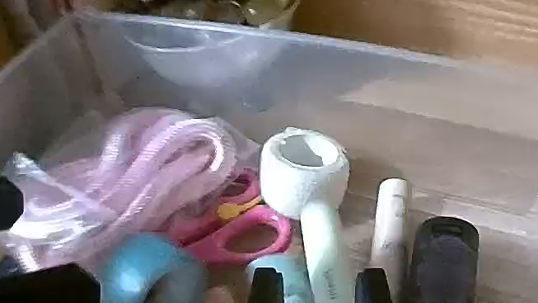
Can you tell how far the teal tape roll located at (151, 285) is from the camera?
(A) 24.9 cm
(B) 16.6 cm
B
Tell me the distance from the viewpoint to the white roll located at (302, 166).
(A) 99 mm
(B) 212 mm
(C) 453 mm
B
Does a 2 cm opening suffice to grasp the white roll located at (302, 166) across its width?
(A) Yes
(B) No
B
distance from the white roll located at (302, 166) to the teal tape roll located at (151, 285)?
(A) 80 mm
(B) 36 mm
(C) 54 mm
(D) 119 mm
A
